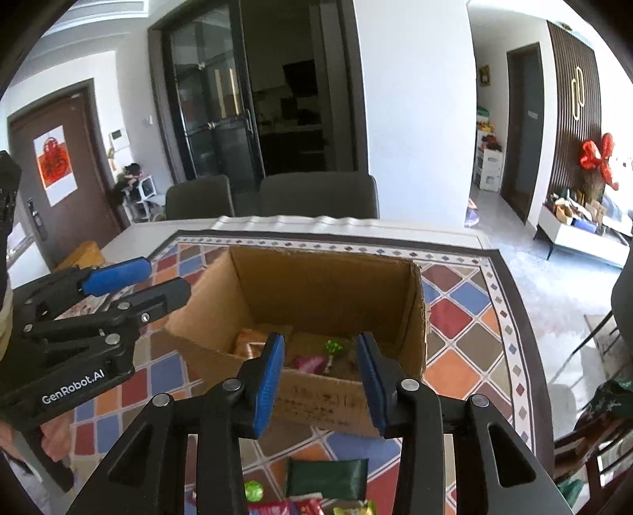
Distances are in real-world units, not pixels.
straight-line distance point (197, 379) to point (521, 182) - 346.8 cm
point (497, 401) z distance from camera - 22.6 cm
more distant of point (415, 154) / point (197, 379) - point (415, 154)
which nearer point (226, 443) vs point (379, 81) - point (226, 443)
